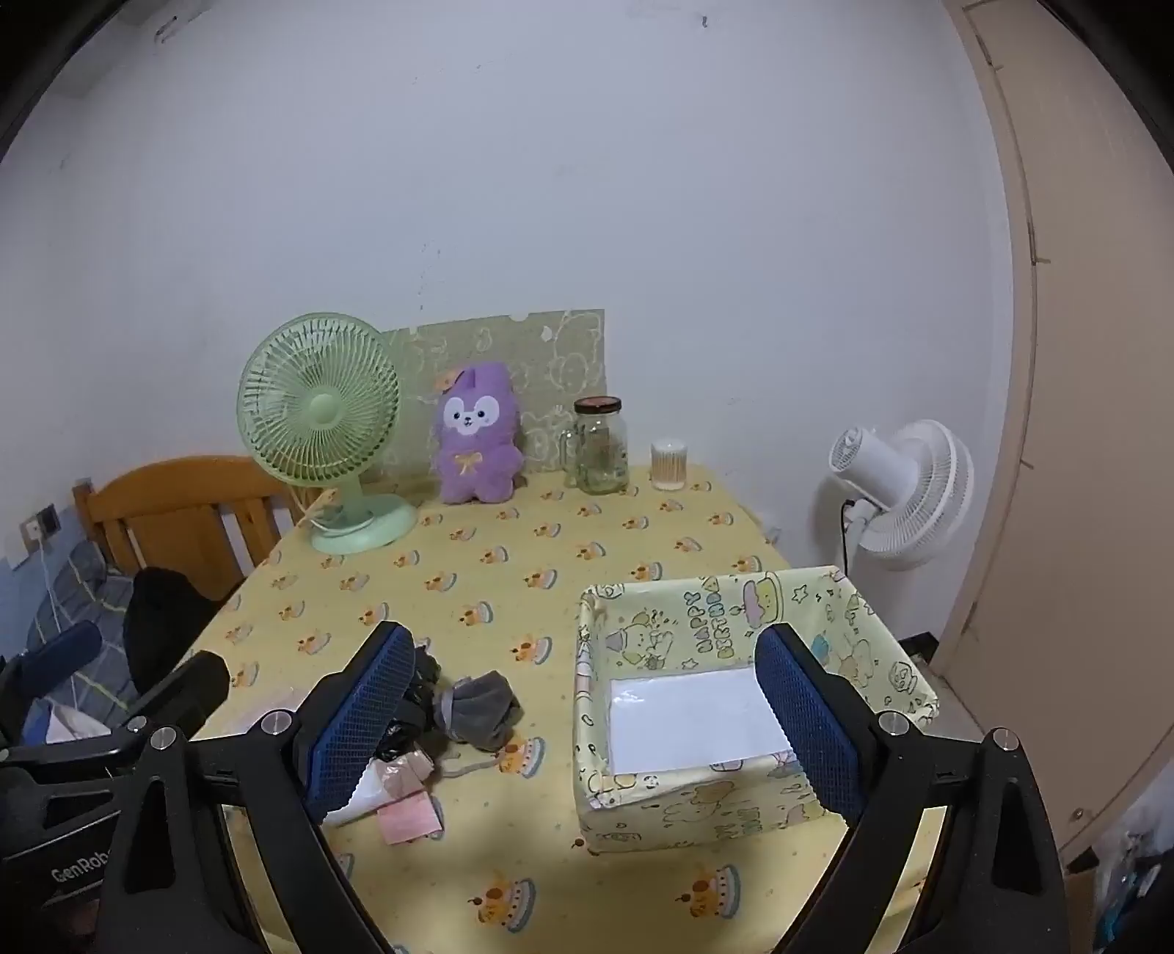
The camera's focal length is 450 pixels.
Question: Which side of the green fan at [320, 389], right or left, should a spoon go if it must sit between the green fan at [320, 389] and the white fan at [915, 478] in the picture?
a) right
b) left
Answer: a) right

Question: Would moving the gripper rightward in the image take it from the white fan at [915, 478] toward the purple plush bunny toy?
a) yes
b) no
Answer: b) no

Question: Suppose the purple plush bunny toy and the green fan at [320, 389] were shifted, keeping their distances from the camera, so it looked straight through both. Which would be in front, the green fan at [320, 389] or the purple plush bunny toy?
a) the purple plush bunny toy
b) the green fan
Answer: b) the green fan

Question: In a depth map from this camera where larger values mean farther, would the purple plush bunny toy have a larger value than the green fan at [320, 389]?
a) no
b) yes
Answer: b) yes

